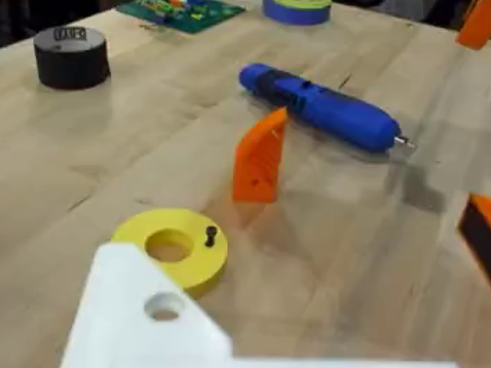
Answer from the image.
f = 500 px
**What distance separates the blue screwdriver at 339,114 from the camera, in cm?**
53.8 centimeters.

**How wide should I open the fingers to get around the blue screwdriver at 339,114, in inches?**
1.8 inches.

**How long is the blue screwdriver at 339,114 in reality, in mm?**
216 millimeters.

